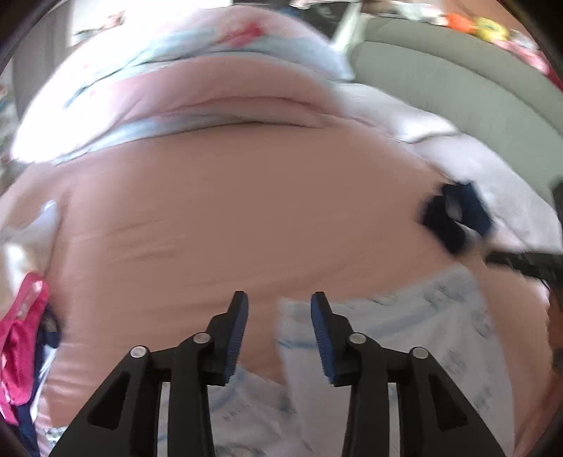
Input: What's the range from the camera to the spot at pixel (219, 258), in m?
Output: About 0.183 meters from the camera.
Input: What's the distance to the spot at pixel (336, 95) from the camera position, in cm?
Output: It's roughly 42.4 centimeters from the lens.
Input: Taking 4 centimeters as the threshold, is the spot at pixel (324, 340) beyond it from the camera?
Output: yes
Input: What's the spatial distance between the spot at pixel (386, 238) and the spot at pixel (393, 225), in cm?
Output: They're about 2.8 centimeters apart.
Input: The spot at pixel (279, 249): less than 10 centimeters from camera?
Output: no
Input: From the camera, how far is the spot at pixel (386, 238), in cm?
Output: Looks like 21.4 centimeters.
